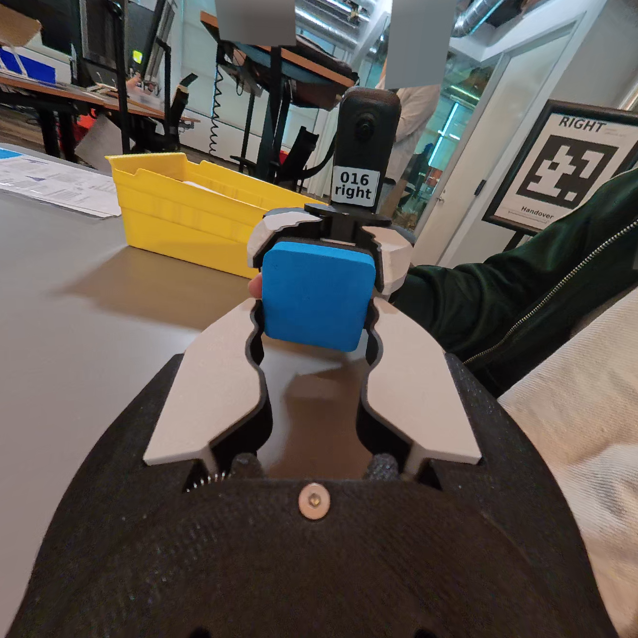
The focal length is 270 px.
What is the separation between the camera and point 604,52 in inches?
80.27

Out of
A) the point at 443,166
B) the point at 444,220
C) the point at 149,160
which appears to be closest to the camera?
the point at 149,160

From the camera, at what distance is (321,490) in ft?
0.17

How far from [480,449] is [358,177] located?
0.727 ft

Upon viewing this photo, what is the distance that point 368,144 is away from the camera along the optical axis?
8.15 inches

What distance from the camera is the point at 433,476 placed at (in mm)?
59

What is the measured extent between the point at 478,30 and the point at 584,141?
396.9 centimetres

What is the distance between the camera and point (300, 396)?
23.5 centimetres

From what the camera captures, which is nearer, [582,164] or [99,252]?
[99,252]

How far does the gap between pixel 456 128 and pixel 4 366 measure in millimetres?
5120

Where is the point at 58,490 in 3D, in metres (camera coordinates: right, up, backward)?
(-0.130, -0.086, -0.134)

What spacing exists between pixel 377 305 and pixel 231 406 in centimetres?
7.2

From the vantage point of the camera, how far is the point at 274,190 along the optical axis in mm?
492

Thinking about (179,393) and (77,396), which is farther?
(77,396)

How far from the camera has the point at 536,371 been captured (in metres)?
0.28

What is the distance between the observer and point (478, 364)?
35.4 cm

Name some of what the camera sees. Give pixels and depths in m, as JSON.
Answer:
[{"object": "grey table", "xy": [86, 328], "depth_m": 0.221}, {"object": "yellow bin", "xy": [193, 207], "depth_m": 0.319}, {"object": "dark green sleeve", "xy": [500, 293], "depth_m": 0.360}]

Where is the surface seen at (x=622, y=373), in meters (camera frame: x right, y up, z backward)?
(0.262, -0.047, -0.231)
